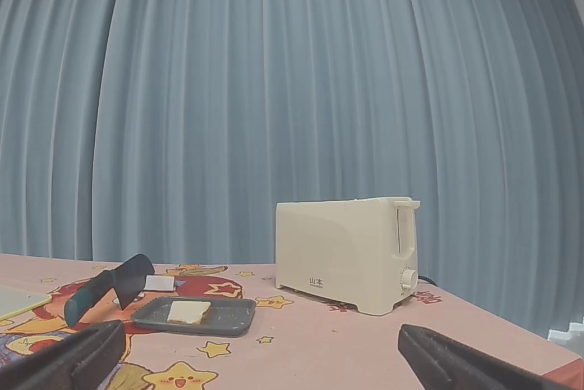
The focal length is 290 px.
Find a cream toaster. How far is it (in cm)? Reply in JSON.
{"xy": [347, 252], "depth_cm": 40.2}
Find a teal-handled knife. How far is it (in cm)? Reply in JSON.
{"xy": [105, 289], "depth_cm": 35.6}
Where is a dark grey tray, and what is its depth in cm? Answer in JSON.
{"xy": [225, 320], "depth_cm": 36.4}
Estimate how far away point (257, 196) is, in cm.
125.2
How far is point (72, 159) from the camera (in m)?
1.265
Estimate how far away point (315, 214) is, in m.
0.454
